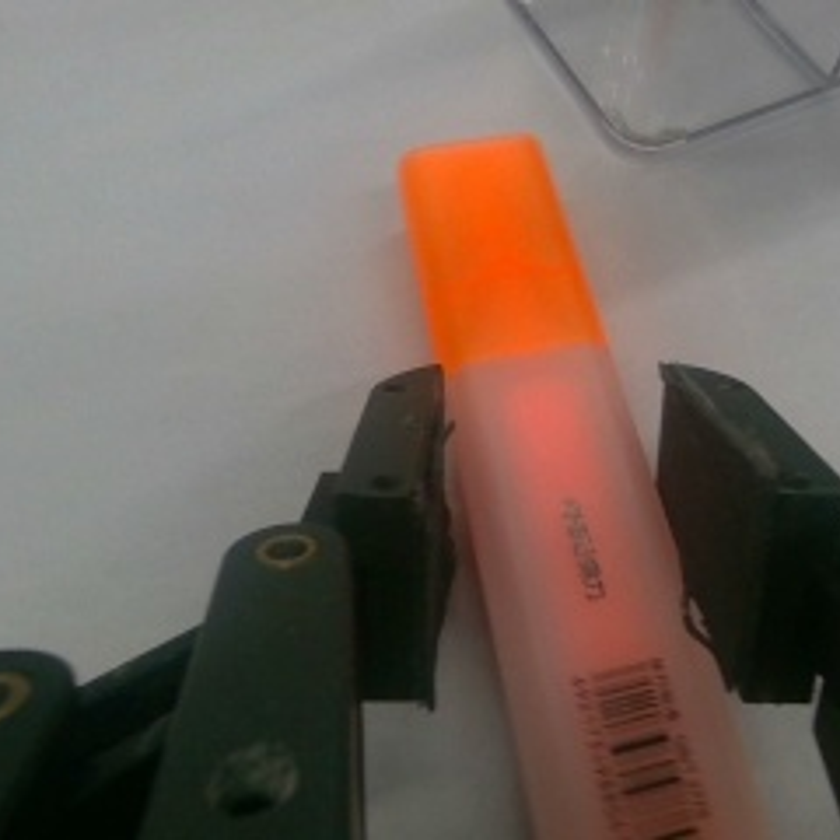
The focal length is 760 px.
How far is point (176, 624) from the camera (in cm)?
10.1
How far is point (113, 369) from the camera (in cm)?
11.9
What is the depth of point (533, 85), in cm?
14.5
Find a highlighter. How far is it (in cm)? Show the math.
Pixel: (558, 509)
Edge pixels: (464, 523), (648, 480)
Size in the image = sqrt((648 - 464)^2 + (523 - 480)^2) = 189 px
Actual size: about 2.2 cm
Depth = focal length * actual size / size in the image = 760 * 2.2 / 189 = 8.8 cm
